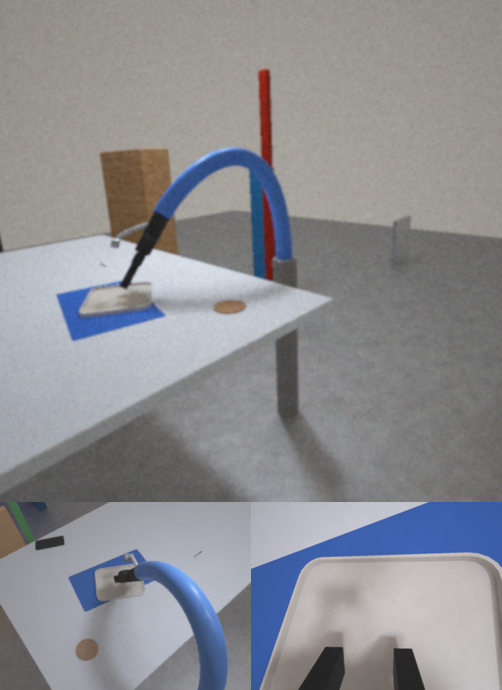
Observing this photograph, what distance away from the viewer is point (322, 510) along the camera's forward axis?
0.778 feet

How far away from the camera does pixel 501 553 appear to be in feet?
0.450

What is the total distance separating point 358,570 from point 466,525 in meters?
0.129

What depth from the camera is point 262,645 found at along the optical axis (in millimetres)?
180

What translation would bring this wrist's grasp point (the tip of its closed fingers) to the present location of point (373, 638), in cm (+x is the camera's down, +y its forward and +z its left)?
(-0.7, 3.4, -0.3)

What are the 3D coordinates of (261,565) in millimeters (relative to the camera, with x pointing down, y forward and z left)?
(-49, 233, 185)

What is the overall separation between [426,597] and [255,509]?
387mm

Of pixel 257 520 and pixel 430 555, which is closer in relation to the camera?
pixel 430 555

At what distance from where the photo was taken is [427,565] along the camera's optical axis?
0.495ft

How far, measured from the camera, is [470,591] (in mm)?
131

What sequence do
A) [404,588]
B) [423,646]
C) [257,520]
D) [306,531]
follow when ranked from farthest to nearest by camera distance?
[257,520]
[306,531]
[404,588]
[423,646]

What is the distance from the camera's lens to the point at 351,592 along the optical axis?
6.53 inches

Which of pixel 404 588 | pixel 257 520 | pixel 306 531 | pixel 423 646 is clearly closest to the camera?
pixel 423 646

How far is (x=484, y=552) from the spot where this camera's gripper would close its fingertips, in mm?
149

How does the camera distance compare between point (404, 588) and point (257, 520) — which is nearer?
point (404, 588)

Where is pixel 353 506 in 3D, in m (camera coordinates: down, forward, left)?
(-0.136, 0.220, 0.035)

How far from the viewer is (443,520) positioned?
167 mm

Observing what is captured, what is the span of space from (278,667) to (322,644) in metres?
0.058

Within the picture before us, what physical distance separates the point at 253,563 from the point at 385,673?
10.79 inches

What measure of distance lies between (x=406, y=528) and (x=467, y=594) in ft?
0.345

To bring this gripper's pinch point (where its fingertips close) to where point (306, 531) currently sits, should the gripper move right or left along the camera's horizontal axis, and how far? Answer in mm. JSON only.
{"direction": "left", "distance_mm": 107}

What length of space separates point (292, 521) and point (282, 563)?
8.4 cm

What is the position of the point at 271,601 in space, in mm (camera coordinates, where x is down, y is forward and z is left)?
(8, 200, 145)

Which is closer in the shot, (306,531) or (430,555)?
(430,555)

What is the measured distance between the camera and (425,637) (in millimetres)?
129

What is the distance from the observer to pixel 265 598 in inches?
8.11
